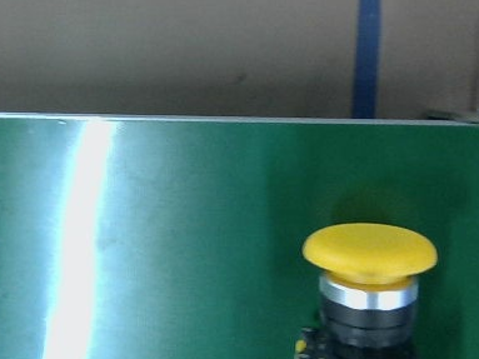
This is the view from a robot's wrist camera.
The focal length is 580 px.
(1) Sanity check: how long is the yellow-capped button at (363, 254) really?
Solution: 40 millimetres
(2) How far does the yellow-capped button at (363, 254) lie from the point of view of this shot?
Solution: 177 millimetres
